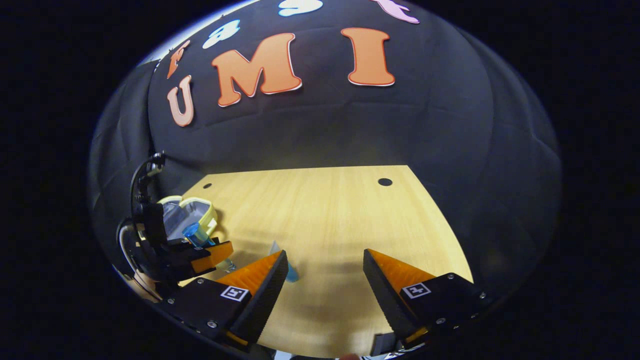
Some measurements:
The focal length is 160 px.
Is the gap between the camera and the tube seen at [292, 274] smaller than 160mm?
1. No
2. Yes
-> 1
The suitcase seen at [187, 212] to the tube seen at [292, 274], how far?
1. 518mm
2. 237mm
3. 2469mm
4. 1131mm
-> 1
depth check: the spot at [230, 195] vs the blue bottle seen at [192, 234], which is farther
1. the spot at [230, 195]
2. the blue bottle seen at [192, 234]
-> 1
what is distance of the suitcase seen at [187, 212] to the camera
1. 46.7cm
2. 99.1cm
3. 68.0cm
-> 1
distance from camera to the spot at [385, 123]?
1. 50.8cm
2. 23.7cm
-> 1
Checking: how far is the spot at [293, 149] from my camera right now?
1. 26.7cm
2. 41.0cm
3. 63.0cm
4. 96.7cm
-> 3
